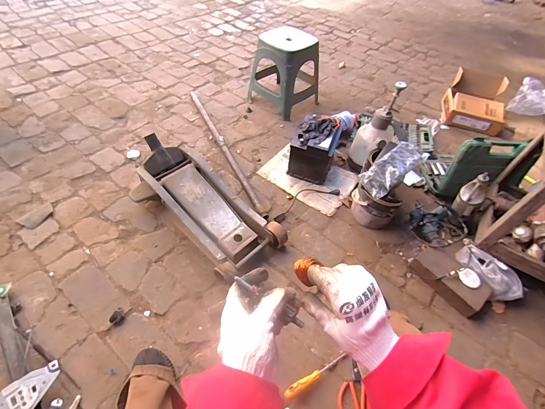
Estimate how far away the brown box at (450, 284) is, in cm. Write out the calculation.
Opposite edges: (419, 252), (483, 306)
Physical size: about 28.2 cm
Apparent size = sqrt((483 - 419)^2 + (306 - 252)^2) = 84 px
Focal length: about 290 px
Depth = focal length * physical size / apparent size = 290 * 28.2 / 84 = 97.4 cm
